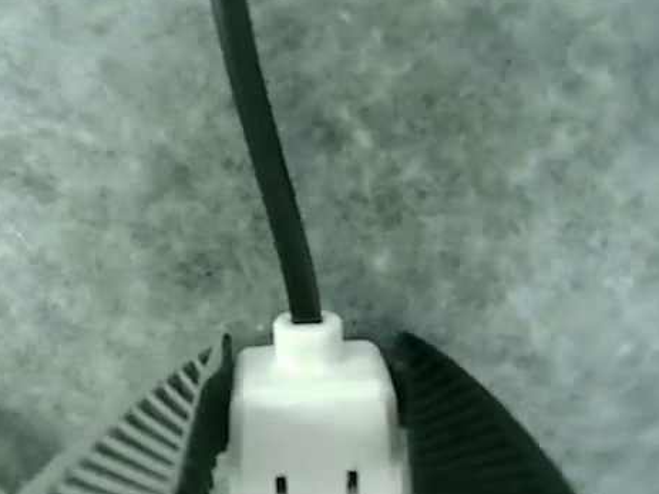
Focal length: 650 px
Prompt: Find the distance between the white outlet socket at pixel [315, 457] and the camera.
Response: 9.8 centimetres

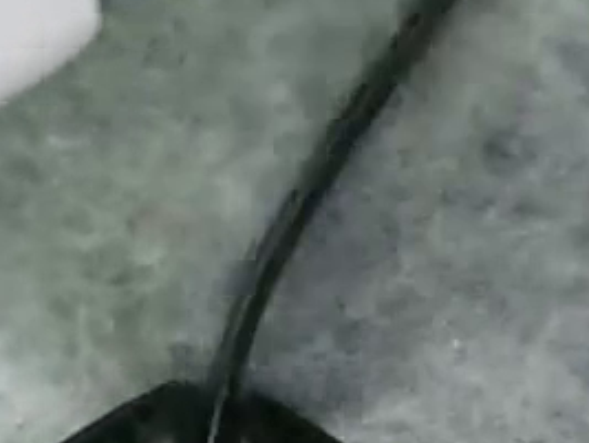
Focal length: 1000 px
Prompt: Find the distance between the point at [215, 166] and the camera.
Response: 11.2 centimetres

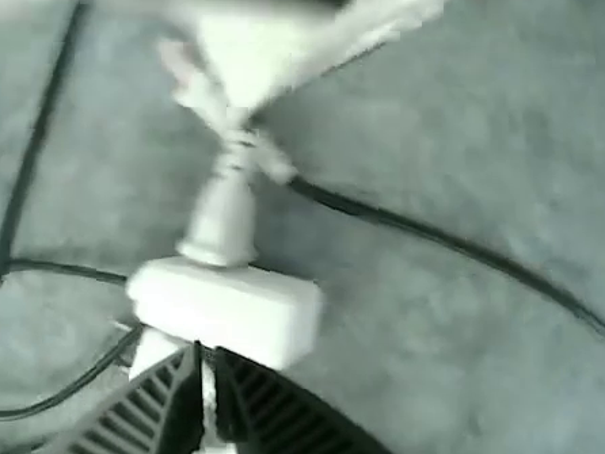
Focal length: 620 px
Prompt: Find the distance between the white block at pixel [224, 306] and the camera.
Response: 15.9 centimetres

